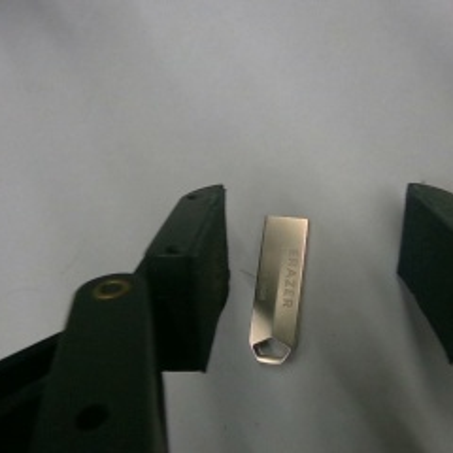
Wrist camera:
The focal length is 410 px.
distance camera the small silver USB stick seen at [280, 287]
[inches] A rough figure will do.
approximately 4 inches
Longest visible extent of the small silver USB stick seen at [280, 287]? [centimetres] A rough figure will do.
approximately 4 centimetres
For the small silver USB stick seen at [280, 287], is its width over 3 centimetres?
no
